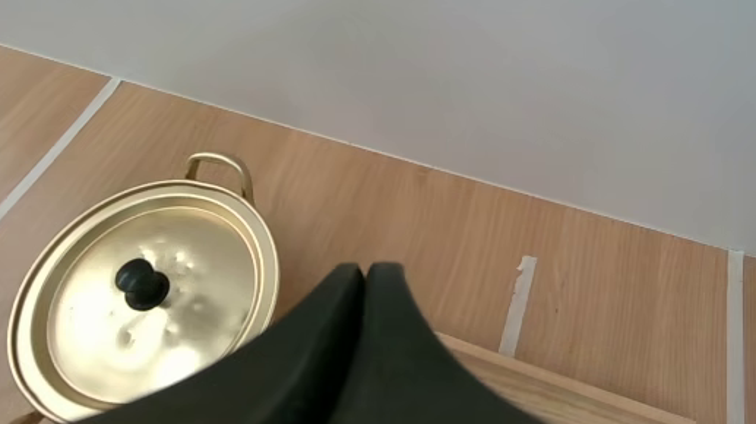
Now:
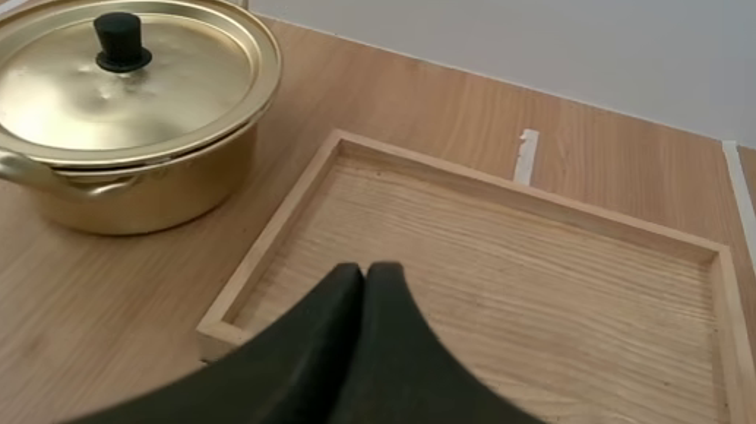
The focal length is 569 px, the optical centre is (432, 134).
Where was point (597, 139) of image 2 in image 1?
[595, 262]
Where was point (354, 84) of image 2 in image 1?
[364, 210]
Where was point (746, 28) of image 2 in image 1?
[747, 175]
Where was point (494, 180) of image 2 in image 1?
[482, 354]
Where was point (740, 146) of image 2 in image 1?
[747, 257]
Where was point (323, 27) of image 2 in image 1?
[337, 136]
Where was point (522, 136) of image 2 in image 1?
[520, 266]
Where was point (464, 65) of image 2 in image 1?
[470, 173]
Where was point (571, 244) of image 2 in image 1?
[547, 413]
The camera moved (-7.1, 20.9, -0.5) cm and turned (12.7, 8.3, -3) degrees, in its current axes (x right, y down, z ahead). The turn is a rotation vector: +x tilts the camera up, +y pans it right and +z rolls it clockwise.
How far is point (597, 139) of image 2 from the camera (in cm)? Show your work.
Same point in image 1: (595, 262)
Lens distortion: small
With the camera's turn undone = (595, 262) rotated by (-12.7, -8.3, 3) degrees = (507, 405)
Shift in y = 405 - 139 = 266 px
Pixels from centre = 405 - 134 = 271 px
Depth = (focal length × move down - pixels from centre × move ahead) / shift = (569 × 20.9 - 271 × (-0.5)) / 266 = (11892.1 - (-135.5)) / 266 = 12027.6 / 266 = 45.2 cm
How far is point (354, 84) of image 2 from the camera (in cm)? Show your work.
Same point in image 1: (364, 210)
Lens distortion: small
With the camera's turn undone = (364, 210) rotated by (-12.7, -8.3, 3) degrees = (264, 343)
Shift in y = 343 - 84 = 259 px
Pixels from centre = 343 - 134 = 209 px
Depth = (focal length × move down - pixels from centre × move ahead) / shift = (569 × 20.9 - 209 × (-0.5)) / 259 = (11892.1 - (-104.5)) / 259 = 11996.6 / 259 = 46.3 cm
